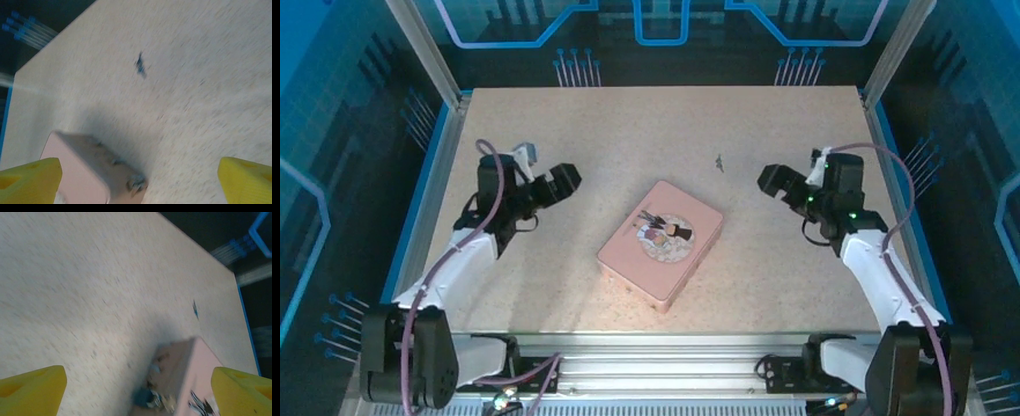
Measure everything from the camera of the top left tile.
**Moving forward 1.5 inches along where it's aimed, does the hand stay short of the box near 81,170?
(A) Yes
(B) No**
(A) Yes

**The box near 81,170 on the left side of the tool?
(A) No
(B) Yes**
(B) Yes

